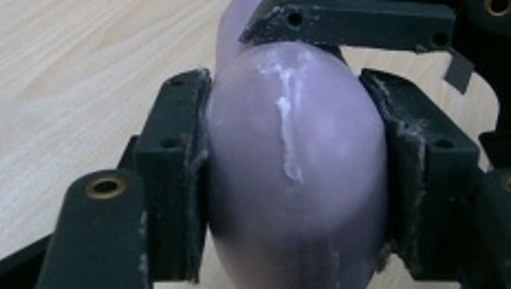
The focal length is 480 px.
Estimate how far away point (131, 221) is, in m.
0.063
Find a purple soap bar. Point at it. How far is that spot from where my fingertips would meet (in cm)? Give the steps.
Where the fingertips would meet: pixel (287, 107), depth ~ 11.4 cm
Purple soap bar: pixel (296, 177), depth ~ 7.2 cm
Ahead = object depth - fingertip depth = 7.2 - 11.4 = -4.2 cm
Right of the fingertips ~ -0.2 cm
Down from the fingertips ~ 0.8 cm
Distance = sqrt(ahead**2 + right**2 + down**2) = sqrt((-4.2)**2 + (-0.2)**2 + 0.8**2) = 4.3 cm
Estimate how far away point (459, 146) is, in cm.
7.4
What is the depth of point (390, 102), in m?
0.089
